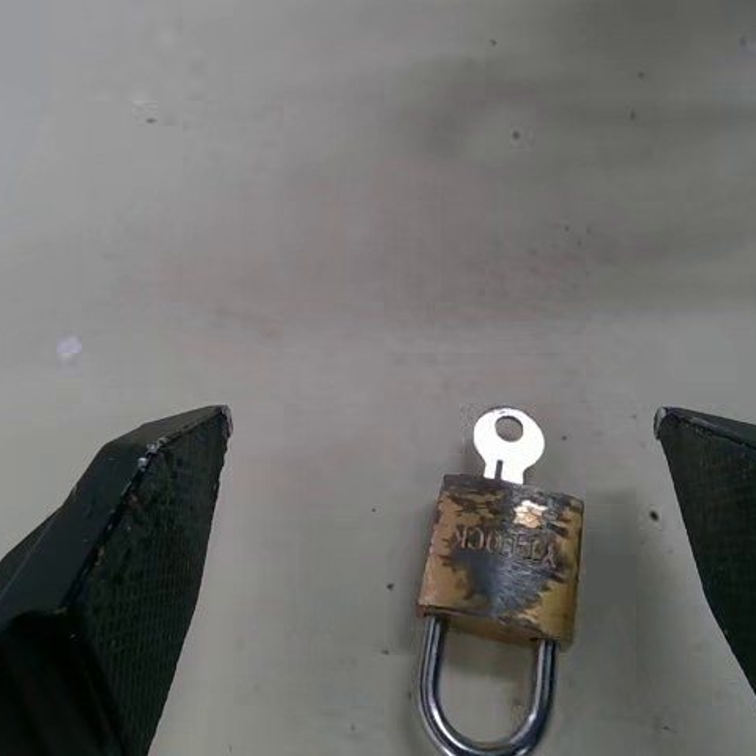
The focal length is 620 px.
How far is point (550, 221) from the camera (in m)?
0.144
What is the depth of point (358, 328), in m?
0.135
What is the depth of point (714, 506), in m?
0.085
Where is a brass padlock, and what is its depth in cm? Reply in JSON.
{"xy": [501, 570], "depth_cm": 9.4}
